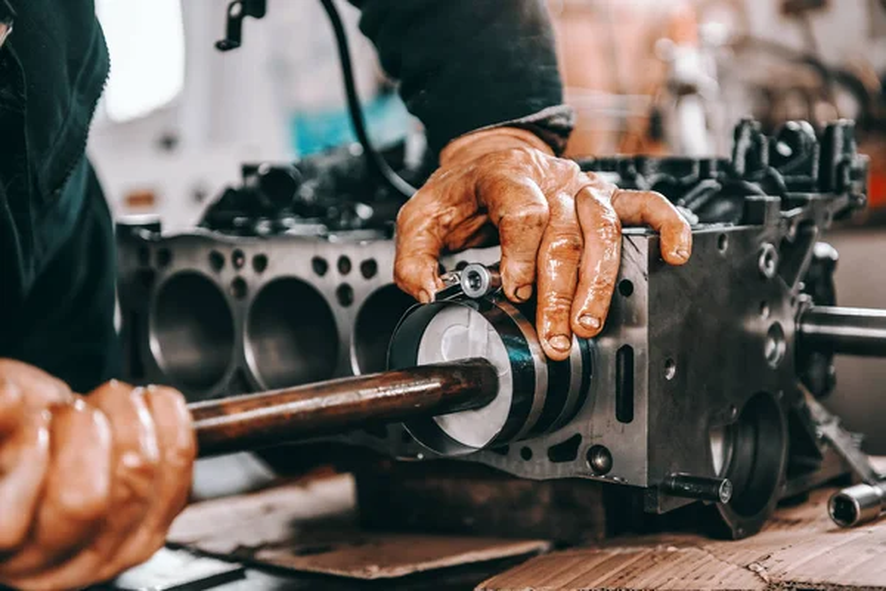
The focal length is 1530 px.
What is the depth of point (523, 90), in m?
1.07
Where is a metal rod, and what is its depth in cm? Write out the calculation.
Position in the image: (341, 407)
Opposite edges: (197, 430), (495, 377)
Size in the image = sqrt((495 - 197)^2 + (430 - 377)^2) = 303 px
Actual size ≈ 15.2 cm
Distance from the camera = focal length * actual size / size in the image = 1530 * 15.2 / 303 = 76.8 cm
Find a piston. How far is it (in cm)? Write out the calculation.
Position in the image: (513, 362)
Opposite edges: (399, 324), (575, 414)
Size in the image = sqrt((575 - 399)^2 + (414 - 324)^2) = 198 px
Actual size ≈ 11.4 cm
Distance from the camera = focal length * actual size / size in the image = 1530 * 11.4 / 198 = 88.1 cm
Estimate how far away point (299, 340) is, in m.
1.16
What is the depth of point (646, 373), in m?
0.86
